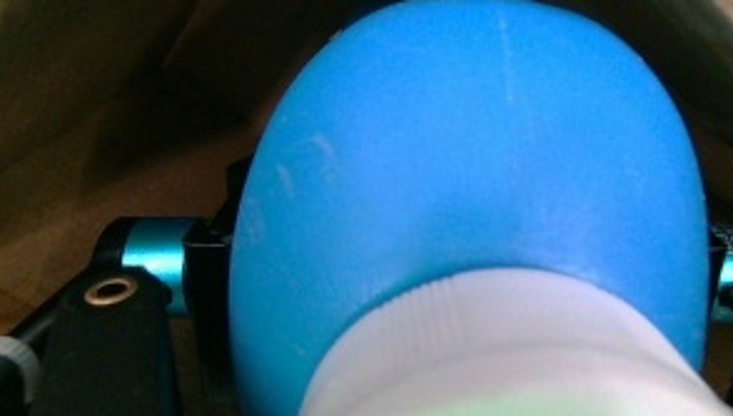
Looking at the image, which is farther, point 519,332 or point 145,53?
point 145,53

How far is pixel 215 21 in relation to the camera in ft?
0.666

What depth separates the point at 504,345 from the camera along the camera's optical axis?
0.185ft

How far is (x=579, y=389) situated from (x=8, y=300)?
7.7 centimetres

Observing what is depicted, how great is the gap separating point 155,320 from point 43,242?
0.040m

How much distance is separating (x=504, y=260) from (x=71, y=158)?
0.335ft

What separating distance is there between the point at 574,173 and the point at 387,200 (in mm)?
24

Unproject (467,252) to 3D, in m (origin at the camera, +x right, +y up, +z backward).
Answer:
(0.013, -0.006, -0.069)

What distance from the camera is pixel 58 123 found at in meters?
0.120

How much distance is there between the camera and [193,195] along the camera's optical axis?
0.494ft

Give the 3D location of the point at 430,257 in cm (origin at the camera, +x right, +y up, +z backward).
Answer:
(0.8, -0.6, -6.9)

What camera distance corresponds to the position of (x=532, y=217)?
68 mm

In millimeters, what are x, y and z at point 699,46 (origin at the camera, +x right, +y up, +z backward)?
(38, 19, -60)

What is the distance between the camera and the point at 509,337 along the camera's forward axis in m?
0.057

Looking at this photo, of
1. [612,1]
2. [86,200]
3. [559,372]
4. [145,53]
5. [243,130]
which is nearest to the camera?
[559,372]

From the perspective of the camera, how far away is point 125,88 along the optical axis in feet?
0.550

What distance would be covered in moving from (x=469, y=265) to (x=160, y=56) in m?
0.167

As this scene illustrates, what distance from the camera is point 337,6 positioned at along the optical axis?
0.662 feet

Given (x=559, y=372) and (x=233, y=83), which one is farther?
(x=233, y=83)

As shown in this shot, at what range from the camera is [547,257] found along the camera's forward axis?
2.70 inches

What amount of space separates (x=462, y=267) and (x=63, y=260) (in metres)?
0.071

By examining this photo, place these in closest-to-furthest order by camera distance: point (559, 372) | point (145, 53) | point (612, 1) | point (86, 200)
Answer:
point (559, 372)
point (612, 1)
point (86, 200)
point (145, 53)
